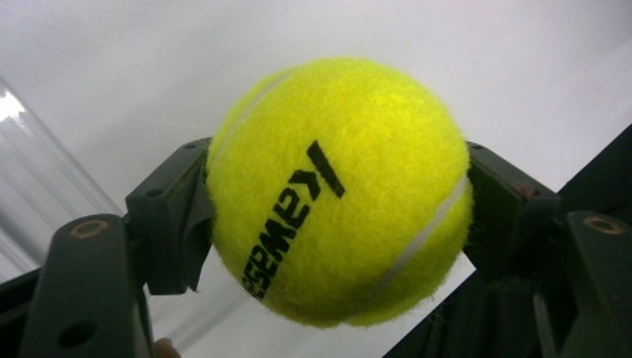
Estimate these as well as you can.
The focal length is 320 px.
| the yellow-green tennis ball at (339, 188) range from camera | 6.4 cm |
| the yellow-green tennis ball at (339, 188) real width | 6.1 cm |
